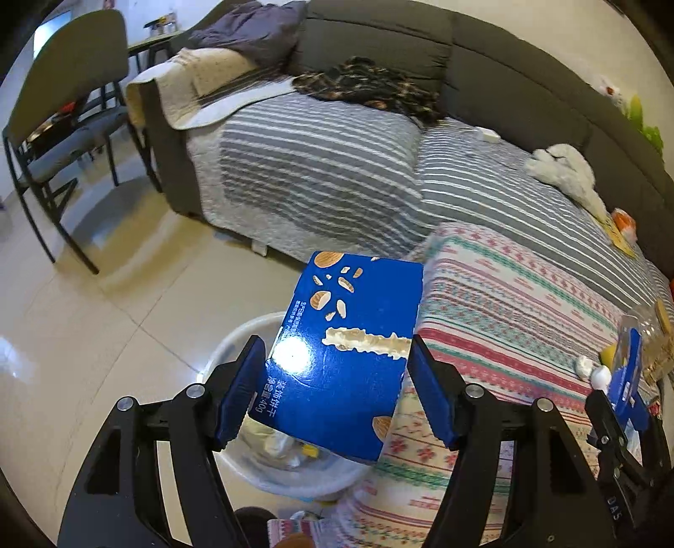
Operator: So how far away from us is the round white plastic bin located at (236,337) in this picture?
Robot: 242 mm.
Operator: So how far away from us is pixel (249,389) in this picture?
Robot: 86 mm.
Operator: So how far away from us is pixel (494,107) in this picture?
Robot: 591 mm.
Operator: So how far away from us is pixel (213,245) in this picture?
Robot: 722 mm.
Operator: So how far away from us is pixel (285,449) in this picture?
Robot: 269 mm.
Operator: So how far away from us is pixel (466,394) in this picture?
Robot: 69 mm.
